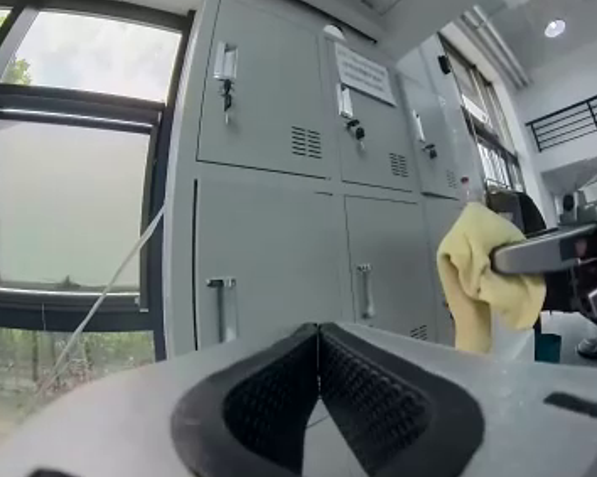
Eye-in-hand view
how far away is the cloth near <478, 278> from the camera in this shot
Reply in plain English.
The range from the camera to the cloth near <478, 278> is 203 millimeters.
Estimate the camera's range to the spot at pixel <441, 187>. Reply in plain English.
The depth of the spot at pixel <441, 187> is 725 millimeters.
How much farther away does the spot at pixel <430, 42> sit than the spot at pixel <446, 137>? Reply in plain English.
The spot at pixel <430, 42> is farther from the camera than the spot at pixel <446, 137> by 1238 millimeters.
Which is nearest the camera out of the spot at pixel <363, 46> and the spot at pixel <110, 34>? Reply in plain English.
Of the spot at pixel <110, 34> and the spot at pixel <363, 46>, the one nearer the lens is the spot at pixel <110, 34>.
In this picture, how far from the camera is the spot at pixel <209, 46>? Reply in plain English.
From the lens, the spot at pixel <209, 46> is about 399 millimeters away.
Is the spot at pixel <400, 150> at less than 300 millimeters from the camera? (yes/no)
No.
